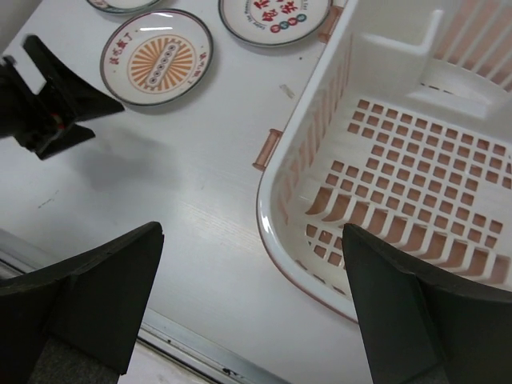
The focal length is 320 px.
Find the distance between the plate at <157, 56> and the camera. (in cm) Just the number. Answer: 55.4
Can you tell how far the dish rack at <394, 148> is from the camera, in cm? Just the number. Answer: 44.8
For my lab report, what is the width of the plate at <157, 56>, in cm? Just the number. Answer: 20.0
